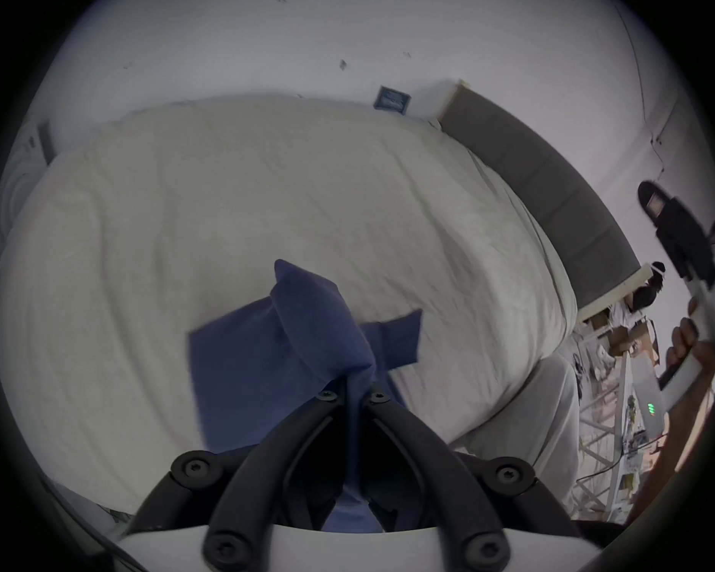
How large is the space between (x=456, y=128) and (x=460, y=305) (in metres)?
0.976

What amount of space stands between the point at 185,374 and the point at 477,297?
0.437m

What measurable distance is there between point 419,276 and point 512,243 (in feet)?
1.228

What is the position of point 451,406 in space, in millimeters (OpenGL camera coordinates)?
(127, -163, -245)

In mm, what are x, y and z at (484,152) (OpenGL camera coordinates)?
(537, 566, -697)

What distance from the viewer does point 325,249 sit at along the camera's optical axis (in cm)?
29.2

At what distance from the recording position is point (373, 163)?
1.457 ft

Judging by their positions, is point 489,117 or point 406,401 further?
point 489,117

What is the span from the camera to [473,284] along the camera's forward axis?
1.180 feet

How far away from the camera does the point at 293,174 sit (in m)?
0.345

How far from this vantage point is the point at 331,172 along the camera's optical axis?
0.379 m

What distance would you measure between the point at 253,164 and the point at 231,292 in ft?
0.847

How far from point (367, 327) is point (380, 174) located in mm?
341

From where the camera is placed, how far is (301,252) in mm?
277

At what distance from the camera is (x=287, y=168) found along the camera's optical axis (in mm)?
348

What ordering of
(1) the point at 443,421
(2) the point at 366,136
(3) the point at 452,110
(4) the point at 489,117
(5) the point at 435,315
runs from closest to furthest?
(1) the point at 443,421 < (5) the point at 435,315 < (2) the point at 366,136 < (4) the point at 489,117 < (3) the point at 452,110

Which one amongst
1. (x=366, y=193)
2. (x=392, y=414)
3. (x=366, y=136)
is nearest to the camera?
(x=392, y=414)

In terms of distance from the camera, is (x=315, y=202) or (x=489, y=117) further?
(x=489, y=117)

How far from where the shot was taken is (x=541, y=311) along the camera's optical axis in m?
0.404

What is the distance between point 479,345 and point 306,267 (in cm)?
28.6

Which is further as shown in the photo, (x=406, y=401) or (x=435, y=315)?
(x=435, y=315)

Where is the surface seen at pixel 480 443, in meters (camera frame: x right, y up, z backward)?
(0.248, -0.316, -0.313)

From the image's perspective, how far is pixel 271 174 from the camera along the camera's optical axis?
12.93 inches
